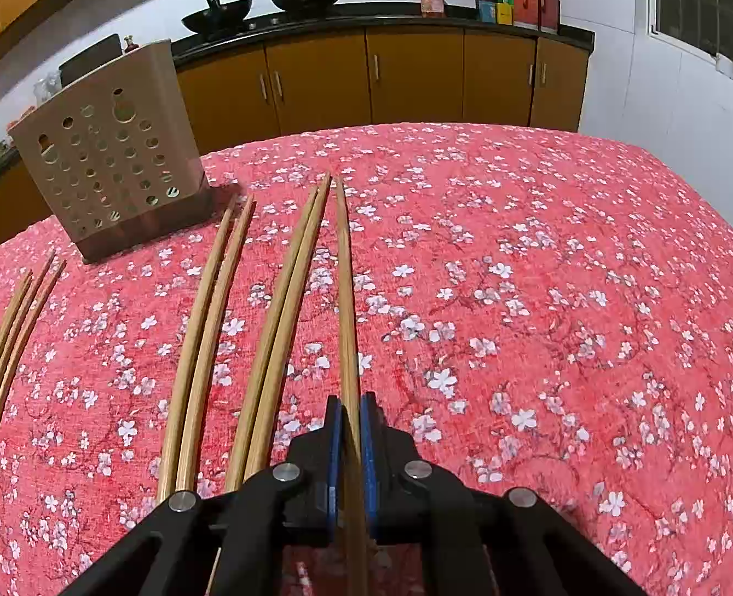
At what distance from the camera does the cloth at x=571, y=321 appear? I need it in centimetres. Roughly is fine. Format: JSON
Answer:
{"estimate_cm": 15}
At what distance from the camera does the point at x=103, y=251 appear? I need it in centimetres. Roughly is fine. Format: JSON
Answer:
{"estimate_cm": 22}
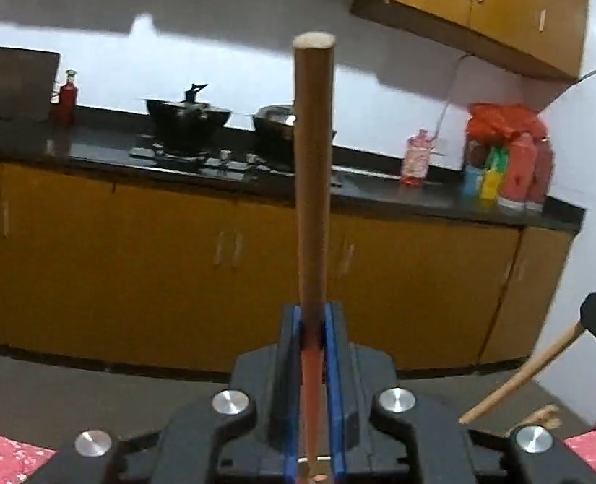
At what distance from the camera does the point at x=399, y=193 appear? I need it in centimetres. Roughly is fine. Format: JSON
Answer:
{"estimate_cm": 168}
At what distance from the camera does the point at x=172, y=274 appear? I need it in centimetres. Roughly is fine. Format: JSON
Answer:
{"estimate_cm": 138}
